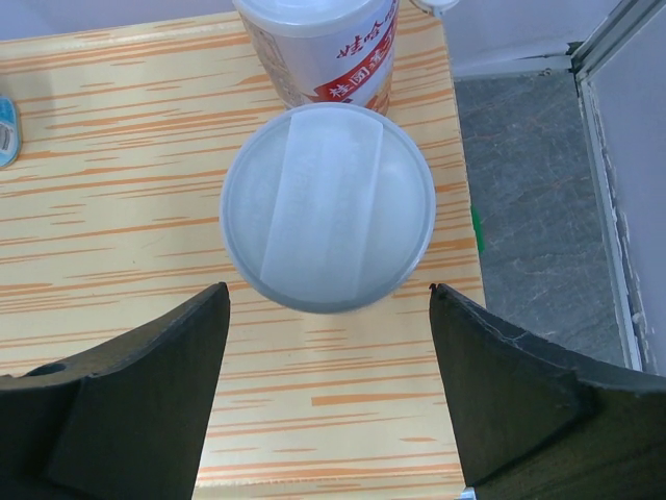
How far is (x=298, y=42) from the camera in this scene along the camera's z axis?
14.3 centimetres

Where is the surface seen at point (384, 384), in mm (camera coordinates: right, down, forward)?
(29, 74, 225)

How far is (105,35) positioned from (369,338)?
26.2cm

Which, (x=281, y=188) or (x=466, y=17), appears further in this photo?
(x=466, y=17)

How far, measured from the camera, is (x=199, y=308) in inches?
4.60

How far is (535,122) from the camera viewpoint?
58.1 cm

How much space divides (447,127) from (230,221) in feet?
0.546

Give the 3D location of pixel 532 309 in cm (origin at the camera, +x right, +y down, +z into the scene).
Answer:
(26.5, 7.8, 53.8)

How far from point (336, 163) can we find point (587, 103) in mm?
627

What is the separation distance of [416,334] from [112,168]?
8.48 inches

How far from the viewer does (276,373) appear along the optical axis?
23.1 centimetres

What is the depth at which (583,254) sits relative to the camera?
547 millimetres

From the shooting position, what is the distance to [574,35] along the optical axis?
1.884 feet

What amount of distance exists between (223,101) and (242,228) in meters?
0.166

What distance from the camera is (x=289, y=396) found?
0.228 metres

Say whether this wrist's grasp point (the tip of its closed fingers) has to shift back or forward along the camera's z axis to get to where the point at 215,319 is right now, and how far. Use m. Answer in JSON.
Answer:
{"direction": "back", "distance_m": 0.018}

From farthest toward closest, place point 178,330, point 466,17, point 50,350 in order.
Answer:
point 466,17, point 50,350, point 178,330

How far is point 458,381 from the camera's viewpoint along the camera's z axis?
11.6cm

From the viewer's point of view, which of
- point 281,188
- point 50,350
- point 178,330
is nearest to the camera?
point 178,330

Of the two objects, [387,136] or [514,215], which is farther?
[514,215]

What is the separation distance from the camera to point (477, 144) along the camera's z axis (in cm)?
57.8

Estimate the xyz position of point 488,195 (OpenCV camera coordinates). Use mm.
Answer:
(217, -78, 565)

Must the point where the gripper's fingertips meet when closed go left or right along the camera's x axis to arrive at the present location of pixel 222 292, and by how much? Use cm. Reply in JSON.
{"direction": "left", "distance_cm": 3.6}

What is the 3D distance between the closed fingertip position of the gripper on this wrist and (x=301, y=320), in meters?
0.090

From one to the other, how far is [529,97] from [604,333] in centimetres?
34.5

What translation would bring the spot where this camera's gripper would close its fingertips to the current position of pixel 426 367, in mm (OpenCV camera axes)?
(53, 47, 74)
